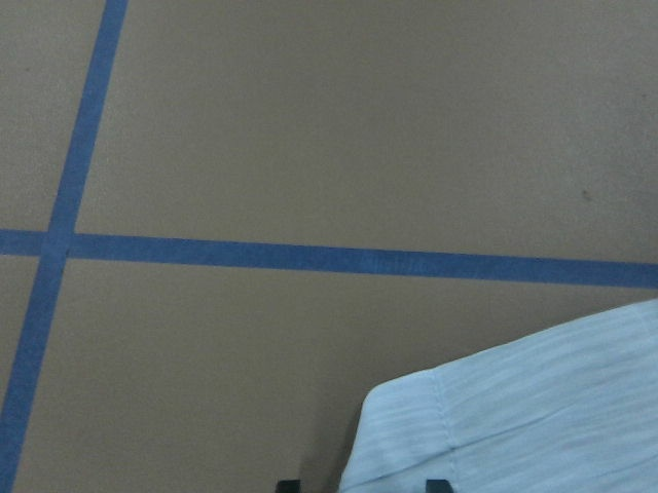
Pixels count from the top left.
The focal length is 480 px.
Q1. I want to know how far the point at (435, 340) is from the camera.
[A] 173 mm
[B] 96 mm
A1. [A]

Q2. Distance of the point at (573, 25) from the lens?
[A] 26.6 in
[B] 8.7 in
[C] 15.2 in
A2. [B]

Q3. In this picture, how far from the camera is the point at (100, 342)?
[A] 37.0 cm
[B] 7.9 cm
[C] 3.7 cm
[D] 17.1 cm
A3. [D]

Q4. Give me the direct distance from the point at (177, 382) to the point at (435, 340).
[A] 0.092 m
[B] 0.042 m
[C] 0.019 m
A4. [A]

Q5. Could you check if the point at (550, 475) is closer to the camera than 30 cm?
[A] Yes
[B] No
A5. [A]

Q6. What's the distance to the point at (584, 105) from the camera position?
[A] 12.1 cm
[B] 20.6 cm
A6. [B]

